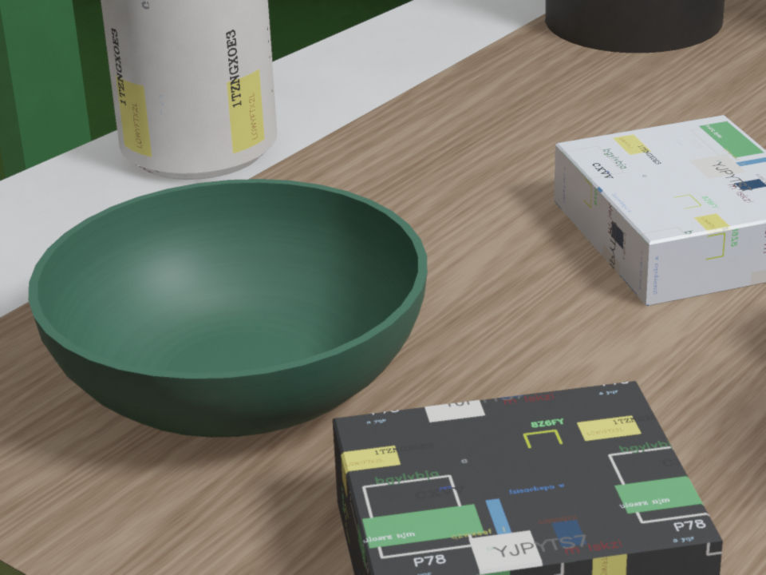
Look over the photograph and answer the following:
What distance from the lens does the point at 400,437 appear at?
475 mm

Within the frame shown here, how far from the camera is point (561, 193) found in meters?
0.65

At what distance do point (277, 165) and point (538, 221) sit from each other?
120mm

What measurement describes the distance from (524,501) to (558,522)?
0.49 inches

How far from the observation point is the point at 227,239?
59.6 cm

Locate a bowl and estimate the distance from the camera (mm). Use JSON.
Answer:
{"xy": [230, 303], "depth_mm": 590}

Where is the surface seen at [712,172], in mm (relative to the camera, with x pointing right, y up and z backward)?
(124, 43, -624)

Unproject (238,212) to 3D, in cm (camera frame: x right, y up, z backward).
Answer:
(-5.2, 2.7, -59.5)

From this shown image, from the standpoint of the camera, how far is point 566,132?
0.72 m

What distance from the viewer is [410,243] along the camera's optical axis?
0.55 m

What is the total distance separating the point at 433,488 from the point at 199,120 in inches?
10.52

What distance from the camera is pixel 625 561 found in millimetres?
429

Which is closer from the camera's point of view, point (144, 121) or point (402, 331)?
point (402, 331)

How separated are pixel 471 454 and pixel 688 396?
0.11 meters

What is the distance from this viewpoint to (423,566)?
16.76 inches

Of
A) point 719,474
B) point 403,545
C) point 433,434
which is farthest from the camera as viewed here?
point 719,474

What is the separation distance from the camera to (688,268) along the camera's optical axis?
59.0 cm

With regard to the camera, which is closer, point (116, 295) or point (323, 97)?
point (116, 295)
